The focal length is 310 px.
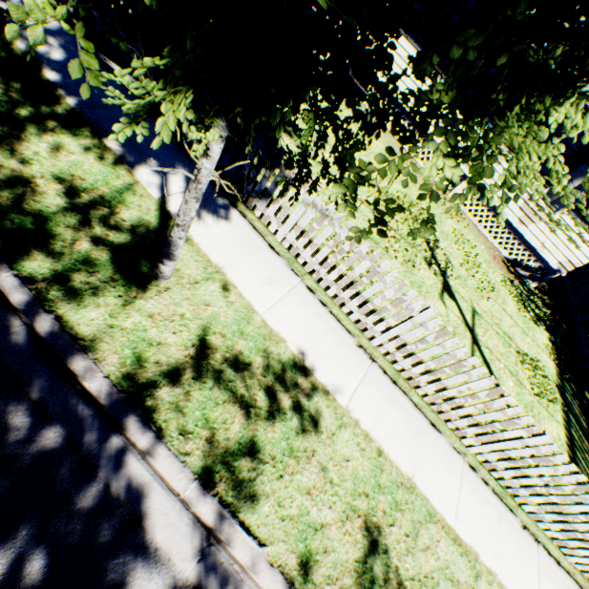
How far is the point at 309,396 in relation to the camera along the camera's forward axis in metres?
4.06

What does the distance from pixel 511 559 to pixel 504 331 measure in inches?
236

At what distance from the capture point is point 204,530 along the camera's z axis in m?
2.82

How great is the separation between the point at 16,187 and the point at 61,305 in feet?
5.06

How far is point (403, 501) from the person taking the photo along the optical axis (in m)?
4.02

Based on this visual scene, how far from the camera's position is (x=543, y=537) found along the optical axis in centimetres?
515

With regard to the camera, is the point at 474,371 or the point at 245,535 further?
the point at 474,371

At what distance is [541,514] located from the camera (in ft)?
16.9

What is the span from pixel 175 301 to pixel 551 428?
918 cm

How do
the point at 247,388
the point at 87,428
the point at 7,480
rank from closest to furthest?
the point at 7,480 → the point at 87,428 → the point at 247,388

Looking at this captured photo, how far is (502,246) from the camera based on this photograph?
1269cm

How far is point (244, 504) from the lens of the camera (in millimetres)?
3004

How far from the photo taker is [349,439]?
160 inches

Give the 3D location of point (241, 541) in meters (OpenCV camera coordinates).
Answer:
(-0.50, 2.33, 2.83)

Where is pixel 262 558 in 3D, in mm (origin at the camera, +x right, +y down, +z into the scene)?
(-302, 2504, 2854)

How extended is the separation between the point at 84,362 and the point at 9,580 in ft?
5.16

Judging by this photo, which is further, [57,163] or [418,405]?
[418,405]

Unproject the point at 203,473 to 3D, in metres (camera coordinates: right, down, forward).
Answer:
(-0.89, 1.75, 2.95)

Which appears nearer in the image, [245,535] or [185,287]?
[245,535]

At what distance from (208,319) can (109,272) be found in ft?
4.03

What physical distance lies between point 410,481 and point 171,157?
20.0ft

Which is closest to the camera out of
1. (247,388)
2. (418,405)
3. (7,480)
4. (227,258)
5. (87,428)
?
(7,480)

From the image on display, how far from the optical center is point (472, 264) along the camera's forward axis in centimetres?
1032
